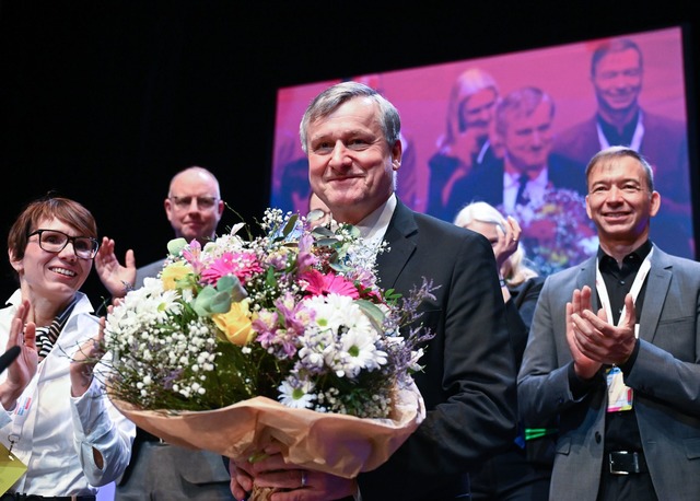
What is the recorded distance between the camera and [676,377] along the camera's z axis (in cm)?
272

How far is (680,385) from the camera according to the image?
272 cm

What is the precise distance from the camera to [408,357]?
1.67 meters

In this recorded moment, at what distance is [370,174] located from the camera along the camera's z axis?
2.15m

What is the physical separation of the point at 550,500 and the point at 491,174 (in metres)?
2.78

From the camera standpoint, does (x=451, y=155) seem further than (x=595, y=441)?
Yes

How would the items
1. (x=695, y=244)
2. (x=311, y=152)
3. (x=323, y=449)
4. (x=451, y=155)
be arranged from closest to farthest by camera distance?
1. (x=323, y=449)
2. (x=311, y=152)
3. (x=695, y=244)
4. (x=451, y=155)

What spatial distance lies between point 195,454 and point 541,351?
4.55ft

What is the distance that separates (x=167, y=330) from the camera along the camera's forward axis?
1.65 meters

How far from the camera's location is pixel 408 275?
6.86 ft

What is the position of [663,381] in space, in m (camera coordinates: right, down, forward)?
(1.04, 0.43, 2.71)

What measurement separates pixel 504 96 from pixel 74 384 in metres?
3.84

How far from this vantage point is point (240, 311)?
160 cm

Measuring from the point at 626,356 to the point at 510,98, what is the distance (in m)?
2.99

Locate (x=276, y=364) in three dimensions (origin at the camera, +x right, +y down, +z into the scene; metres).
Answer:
(-0.14, 0.22, 1.58)

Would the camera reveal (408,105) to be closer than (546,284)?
No

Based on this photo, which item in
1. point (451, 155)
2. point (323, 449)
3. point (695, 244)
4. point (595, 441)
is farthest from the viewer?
point (451, 155)

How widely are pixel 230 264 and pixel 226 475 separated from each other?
155cm

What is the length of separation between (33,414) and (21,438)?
0.08 metres

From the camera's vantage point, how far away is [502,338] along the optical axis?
2.01m

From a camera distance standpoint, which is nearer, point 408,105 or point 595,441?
point 595,441

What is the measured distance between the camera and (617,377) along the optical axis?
2.95 m

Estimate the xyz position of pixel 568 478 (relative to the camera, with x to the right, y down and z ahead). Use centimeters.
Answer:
(77, 81, 288)
